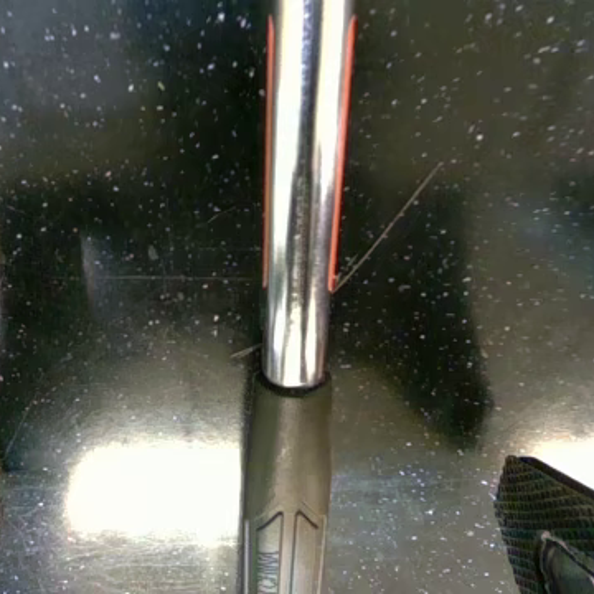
1. Please say distance from gripper finger tip until the chrome shaft near 292,215.
a: 48 millimetres
b: 89 millimetres
c: 164 millimetres
a
